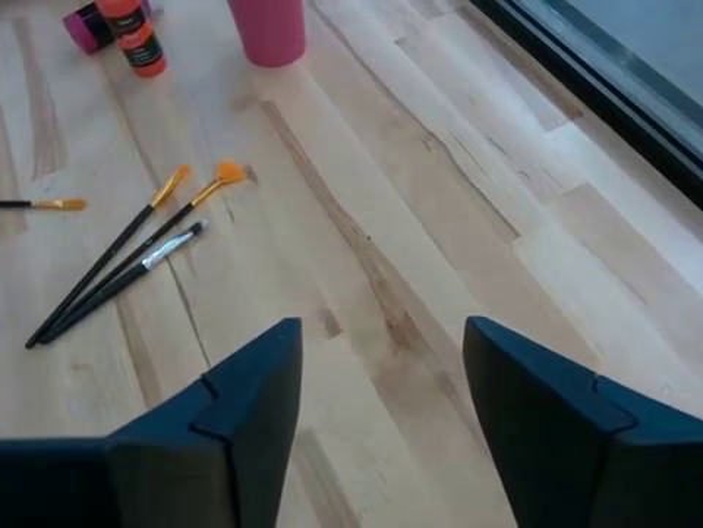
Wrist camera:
The forward offset of the orange bottle from the gripper's fingertips along the tool axis is 0.358 m.
The gap from the gripper tips to the paintbrush at pixel (119, 285) is around 0.282 m.
To face the pink cup at pixel (265, 41) head-on, the hand should translate 0.085 m left and 0.089 m up.
